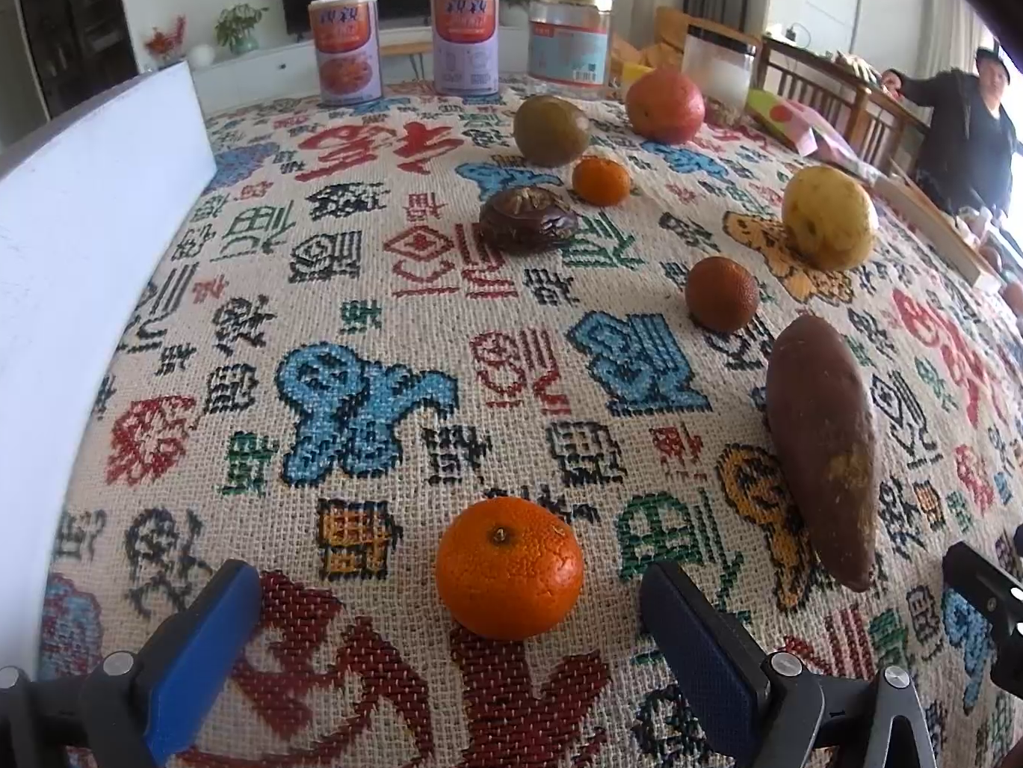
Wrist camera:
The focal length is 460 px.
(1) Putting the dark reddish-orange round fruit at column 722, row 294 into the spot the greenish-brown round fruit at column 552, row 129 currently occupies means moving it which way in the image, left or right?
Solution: Left.
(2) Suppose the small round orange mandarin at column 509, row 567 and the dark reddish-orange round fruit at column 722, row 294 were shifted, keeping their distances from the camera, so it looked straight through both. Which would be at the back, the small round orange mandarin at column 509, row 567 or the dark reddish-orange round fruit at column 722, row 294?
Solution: The dark reddish-orange round fruit.
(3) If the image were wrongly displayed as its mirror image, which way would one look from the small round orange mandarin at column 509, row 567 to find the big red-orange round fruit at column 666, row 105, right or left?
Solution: Left.
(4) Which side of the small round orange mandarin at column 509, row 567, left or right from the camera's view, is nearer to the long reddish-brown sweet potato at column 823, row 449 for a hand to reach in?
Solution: Right.
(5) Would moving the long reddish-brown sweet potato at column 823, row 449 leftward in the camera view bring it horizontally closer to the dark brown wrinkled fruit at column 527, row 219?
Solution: Yes.
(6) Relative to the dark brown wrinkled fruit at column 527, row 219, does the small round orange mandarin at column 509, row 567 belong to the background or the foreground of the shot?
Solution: The foreground.
